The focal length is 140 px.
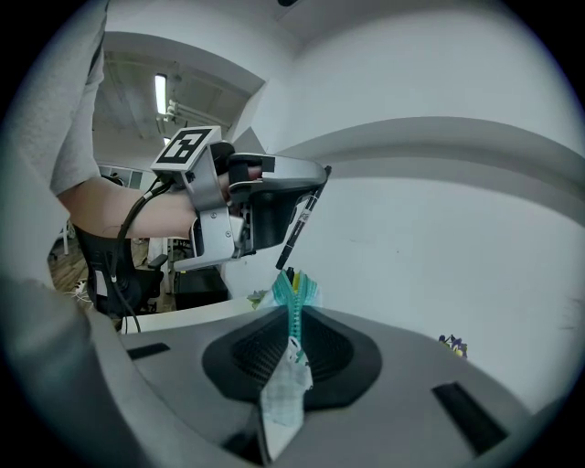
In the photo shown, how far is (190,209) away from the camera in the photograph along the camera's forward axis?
118 millimetres

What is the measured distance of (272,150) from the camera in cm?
81.0

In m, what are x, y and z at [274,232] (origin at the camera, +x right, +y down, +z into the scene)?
(-0.026, -0.006, 0.171)

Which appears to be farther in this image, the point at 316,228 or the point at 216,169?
the point at 316,228

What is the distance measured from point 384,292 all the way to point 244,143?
1203mm

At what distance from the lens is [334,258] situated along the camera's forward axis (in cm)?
63.3

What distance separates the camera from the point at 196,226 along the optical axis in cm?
11.7

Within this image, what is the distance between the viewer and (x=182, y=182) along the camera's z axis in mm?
105

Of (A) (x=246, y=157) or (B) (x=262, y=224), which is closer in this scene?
(A) (x=246, y=157)

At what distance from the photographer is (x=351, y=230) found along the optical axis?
1.919ft

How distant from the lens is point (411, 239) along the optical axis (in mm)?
411

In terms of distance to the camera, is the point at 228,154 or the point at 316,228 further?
the point at 316,228

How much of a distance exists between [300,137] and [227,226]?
28.77 inches

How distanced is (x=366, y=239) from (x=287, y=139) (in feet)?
2.290

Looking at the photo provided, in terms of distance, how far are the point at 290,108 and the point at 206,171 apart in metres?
1.040

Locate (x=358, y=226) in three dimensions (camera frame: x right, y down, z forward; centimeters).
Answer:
(27.1, -4.8, 56.1)

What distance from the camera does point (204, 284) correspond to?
976 mm
